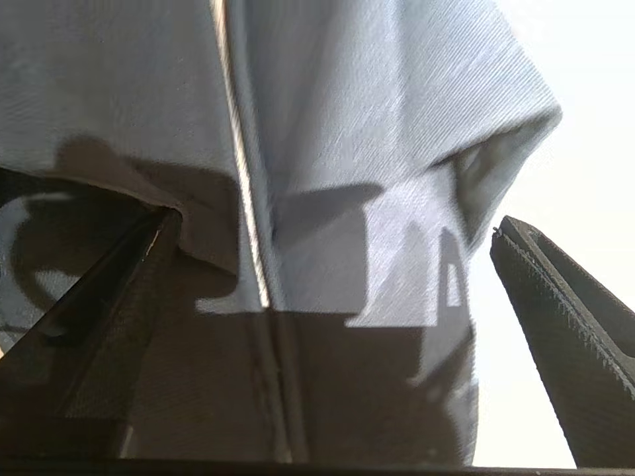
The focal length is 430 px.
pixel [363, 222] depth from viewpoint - 0.146 metres
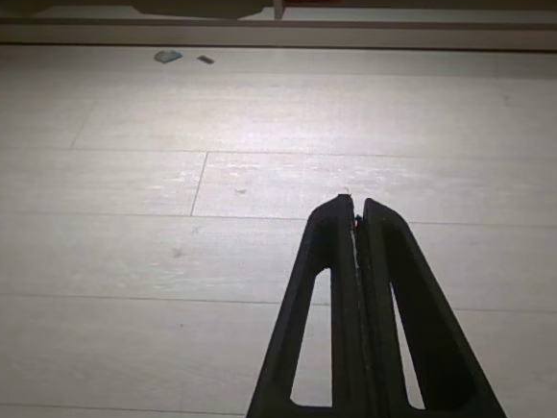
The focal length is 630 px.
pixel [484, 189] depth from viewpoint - 1.148 metres
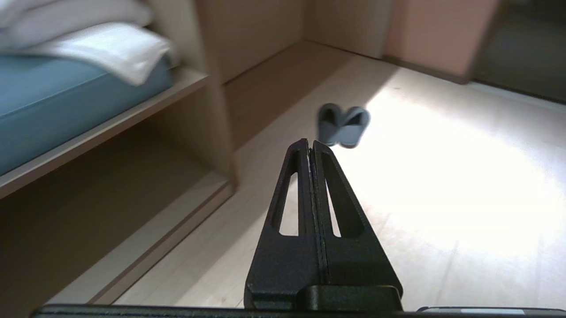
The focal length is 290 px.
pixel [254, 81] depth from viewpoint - 1.458 metres
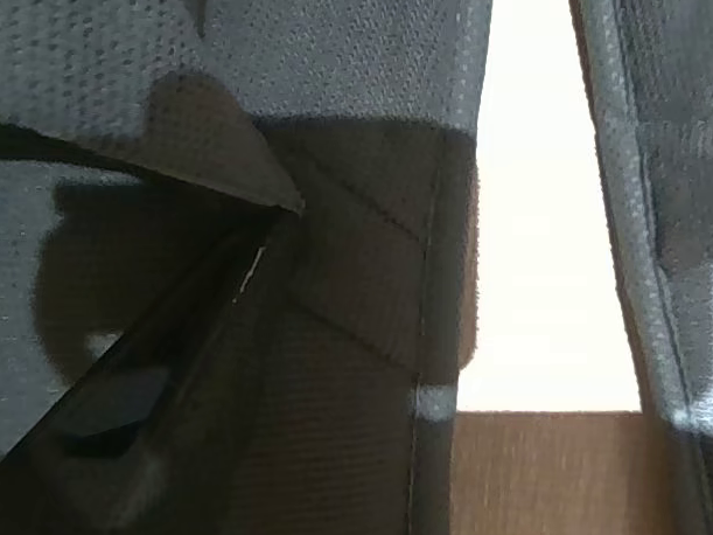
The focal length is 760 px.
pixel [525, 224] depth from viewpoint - 0.116 metres
